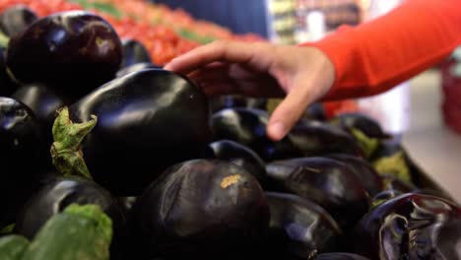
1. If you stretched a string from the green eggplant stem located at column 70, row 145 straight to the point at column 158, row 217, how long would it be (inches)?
4.9 in.
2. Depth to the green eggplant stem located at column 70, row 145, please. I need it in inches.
27.2 in.
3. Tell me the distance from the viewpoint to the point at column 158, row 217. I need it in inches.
24.8 in.
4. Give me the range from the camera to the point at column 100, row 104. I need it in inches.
27.8 in.
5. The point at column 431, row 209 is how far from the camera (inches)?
26.8 in.
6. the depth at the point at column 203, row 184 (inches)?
25.2 in.
